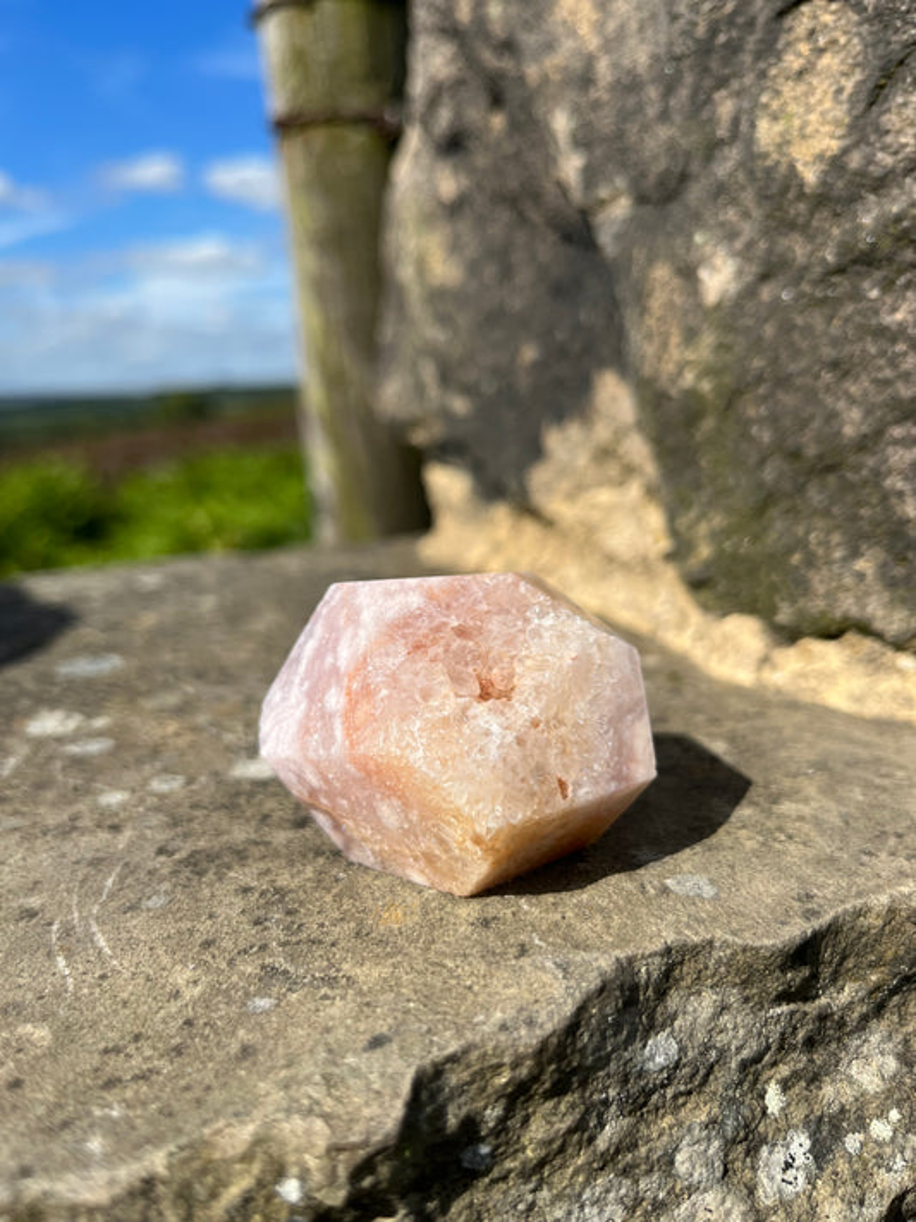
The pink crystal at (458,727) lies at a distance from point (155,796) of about 7.4 cm.
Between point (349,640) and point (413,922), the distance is 4.5 cm.
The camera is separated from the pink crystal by 25.4 cm.
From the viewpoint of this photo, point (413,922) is 25.7 cm away.
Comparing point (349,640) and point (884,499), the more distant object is point (884,499).
